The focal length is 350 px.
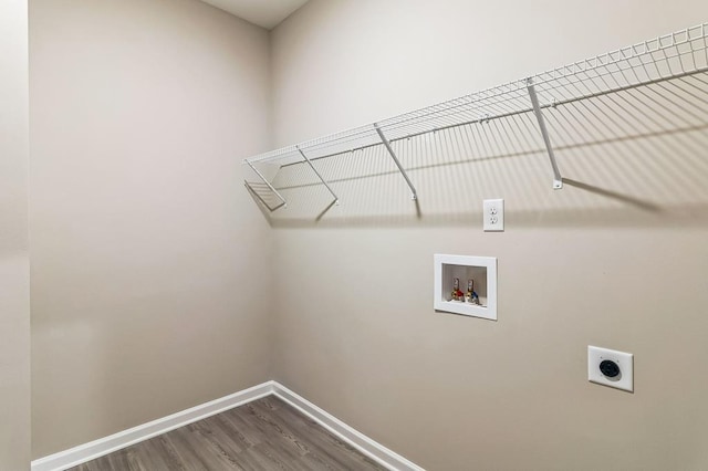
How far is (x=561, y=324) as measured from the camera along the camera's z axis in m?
1.24

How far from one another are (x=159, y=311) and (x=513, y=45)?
2267mm

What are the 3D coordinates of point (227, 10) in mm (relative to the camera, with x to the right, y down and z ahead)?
(-853, -1516, 2365)

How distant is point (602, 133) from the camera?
3.75 ft

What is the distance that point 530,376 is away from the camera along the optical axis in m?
1.32

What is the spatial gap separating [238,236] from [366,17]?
5.14 ft

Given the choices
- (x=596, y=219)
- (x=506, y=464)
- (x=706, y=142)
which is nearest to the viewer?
(x=706, y=142)

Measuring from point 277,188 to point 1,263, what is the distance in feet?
5.29

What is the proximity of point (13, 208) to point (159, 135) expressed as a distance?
109 centimetres

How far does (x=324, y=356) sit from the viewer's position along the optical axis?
2201 millimetres

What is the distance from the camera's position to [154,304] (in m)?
2.09

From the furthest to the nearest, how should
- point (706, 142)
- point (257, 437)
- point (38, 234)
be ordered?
point (257, 437) > point (38, 234) > point (706, 142)

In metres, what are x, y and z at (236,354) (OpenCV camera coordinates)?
(-0.82, 0.83, 2.44)

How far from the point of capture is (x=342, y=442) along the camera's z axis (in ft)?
6.62

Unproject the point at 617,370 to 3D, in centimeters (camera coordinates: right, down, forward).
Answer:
(85, 43, 113)

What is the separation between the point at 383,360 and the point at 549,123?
1329 mm

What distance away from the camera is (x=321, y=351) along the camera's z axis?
222cm

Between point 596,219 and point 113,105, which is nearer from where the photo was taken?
point 596,219

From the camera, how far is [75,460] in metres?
1.85

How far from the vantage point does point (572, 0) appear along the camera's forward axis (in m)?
1.19

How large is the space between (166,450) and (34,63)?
2.12m

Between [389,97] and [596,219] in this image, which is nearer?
[596,219]
